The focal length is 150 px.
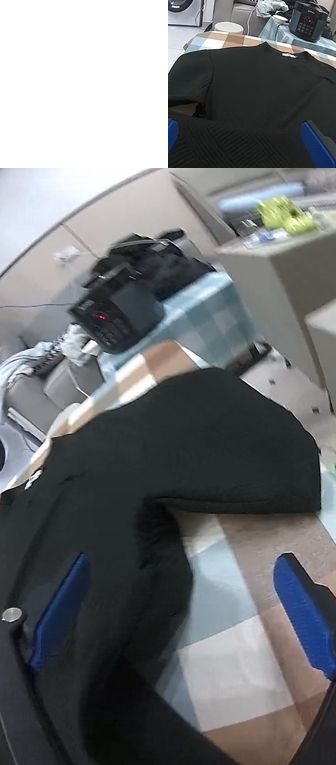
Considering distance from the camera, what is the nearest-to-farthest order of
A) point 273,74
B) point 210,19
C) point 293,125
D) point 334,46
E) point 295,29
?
1. point 293,125
2. point 273,74
3. point 295,29
4. point 334,46
5. point 210,19

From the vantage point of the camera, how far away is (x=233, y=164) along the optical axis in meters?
0.207

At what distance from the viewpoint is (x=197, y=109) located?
9.95 inches

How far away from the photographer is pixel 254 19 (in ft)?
4.520

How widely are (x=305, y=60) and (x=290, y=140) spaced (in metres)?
0.387

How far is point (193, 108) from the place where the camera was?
0.829ft

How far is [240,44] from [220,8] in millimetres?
998

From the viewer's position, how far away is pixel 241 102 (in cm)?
32.1

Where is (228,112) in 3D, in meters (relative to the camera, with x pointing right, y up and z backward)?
(-0.047, -0.057, -0.292)

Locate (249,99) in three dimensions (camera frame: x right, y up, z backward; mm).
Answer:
(-5, -35, -334)

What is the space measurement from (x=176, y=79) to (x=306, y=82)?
0.373 metres

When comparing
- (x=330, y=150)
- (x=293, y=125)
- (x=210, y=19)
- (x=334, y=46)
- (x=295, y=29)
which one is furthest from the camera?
(x=210, y=19)

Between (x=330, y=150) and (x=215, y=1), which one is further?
(x=215, y=1)

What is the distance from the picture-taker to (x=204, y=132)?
223mm

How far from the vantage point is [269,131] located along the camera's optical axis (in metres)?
0.273

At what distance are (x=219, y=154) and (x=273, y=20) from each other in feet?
4.151

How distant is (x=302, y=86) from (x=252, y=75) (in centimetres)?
15.4

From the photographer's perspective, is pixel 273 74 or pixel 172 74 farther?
pixel 273 74

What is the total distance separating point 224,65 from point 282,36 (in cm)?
75.1

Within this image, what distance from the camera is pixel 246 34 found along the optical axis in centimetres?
146.8

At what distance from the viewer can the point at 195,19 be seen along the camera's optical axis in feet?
5.017

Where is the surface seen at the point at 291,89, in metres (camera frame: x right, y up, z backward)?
(0.111, -0.015, -0.400)

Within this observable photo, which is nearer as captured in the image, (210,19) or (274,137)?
(274,137)
